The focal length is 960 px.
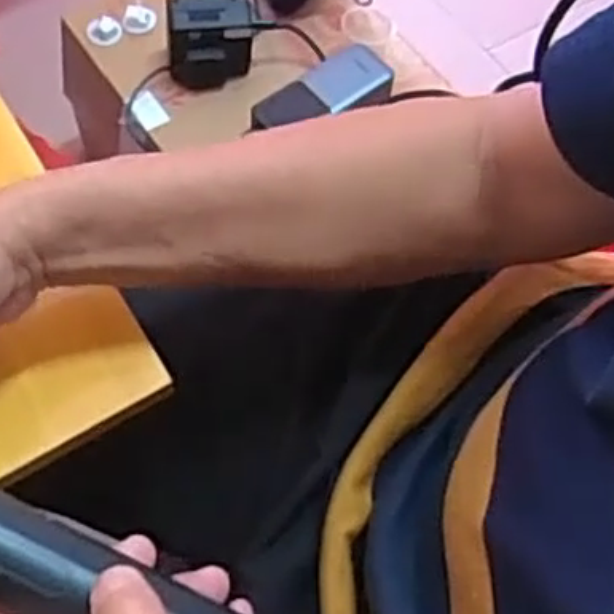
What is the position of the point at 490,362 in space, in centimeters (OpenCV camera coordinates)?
(9.5, 2.6, 51.6)

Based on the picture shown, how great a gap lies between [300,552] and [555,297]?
19.0 cm

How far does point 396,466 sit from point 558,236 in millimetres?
149

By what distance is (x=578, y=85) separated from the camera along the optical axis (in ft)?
1.18

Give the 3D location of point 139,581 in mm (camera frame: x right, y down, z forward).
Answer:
(-61, 96, 362)

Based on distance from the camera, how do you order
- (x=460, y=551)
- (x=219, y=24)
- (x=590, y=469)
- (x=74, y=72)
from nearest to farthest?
(x=590, y=469) < (x=460, y=551) < (x=219, y=24) < (x=74, y=72)

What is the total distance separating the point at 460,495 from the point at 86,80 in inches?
25.20

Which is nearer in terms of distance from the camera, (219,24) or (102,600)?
(102,600)

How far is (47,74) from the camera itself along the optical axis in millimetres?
1188

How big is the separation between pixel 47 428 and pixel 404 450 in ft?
0.59

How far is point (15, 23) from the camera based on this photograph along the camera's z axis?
1163 millimetres

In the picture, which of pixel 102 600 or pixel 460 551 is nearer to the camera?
pixel 102 600

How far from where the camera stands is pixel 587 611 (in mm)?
342

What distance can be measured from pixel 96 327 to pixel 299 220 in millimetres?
115

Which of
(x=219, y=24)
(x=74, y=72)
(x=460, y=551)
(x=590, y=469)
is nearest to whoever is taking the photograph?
(x=590, y=469)

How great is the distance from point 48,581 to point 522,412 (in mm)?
197

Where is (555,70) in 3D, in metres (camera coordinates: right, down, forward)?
(0.097, -0.093, 0.371)

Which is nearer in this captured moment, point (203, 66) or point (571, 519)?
point (571, 519)

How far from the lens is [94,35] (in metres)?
0.89

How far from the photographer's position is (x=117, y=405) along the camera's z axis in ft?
1.49

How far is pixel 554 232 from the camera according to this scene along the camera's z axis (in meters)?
0.43

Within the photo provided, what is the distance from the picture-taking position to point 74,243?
0.41 metres

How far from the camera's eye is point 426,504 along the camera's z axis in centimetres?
48.9
